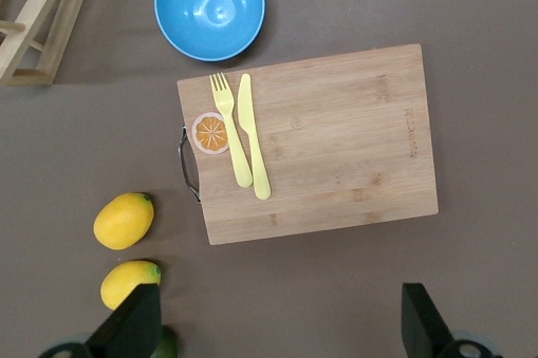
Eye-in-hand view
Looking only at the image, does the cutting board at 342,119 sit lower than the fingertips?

no

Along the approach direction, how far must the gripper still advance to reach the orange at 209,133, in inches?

15.4

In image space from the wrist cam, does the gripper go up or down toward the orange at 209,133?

up

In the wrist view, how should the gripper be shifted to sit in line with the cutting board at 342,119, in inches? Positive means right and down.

(2.2, -2.0)

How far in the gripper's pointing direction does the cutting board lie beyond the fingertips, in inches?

15.5

